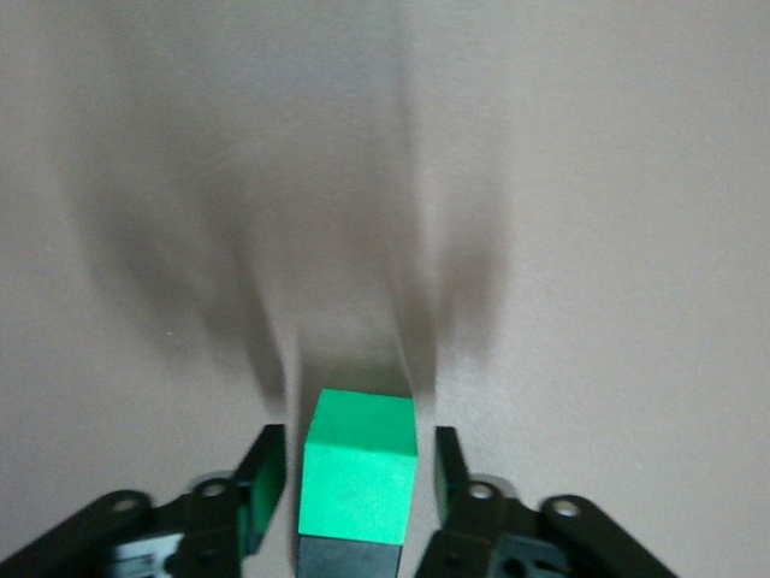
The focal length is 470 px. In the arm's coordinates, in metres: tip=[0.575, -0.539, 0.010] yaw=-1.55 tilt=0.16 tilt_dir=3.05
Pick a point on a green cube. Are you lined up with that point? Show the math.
Green cube: pixel (359, 472)
Spot straight below the gripper: (359, 470)
Offset right in the picture ~ 0.002 m
Offset up in the picture ~ 0.020 m
Picture right, in the arm's axes = (cos(yaw), sin(yaw)) = (cos(-1.55), sin(-1.55)) = (0.021, -1.000)
Picture up, in the arm's axes = (-sin(yaw), cos(yaw)) = (1.000, 0.021)
Move = offset right * picture right + offset up * picture up = 0.002 * (0.021, -1.000) + 0.020 * (1.000, 0.021) = (0.020, -0.002) m
Target = tip + move = (0.575, -0.539) + (0.020, -0.002) = (0.595, -0.541) m
Length of the move = sqrt(0.020**2 + (-0.002)**2) = 0.02010 m
Lined up (within 0.02 m)? 0.02010 >= 0.02, so no
